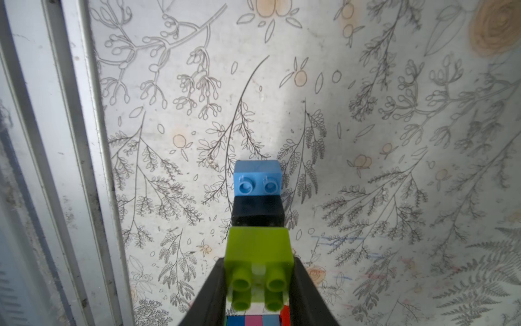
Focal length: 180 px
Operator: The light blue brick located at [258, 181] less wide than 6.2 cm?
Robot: Yep
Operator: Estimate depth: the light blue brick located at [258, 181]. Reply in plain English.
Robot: It's about 12.1 cm away.
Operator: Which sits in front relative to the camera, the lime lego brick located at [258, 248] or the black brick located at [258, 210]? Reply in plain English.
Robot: The lime lego brick is closer to the camera.
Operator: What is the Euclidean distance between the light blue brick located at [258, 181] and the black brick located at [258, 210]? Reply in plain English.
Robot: Just about 1.8 cm.
